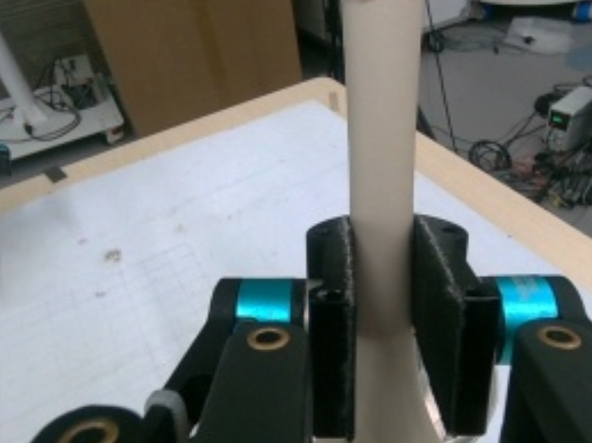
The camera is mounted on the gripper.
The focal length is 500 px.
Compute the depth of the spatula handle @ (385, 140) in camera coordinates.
9.3 centimeters

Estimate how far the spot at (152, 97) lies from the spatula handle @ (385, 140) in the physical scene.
205.0 centimeters

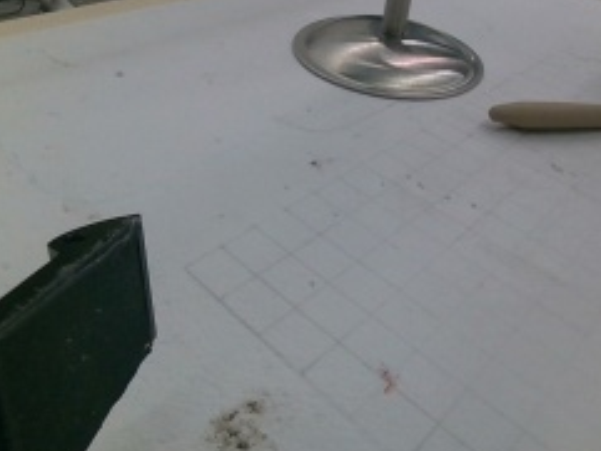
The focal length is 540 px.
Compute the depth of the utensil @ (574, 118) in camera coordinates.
34.1 centimeters

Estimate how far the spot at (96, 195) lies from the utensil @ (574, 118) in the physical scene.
29.4 centimeters

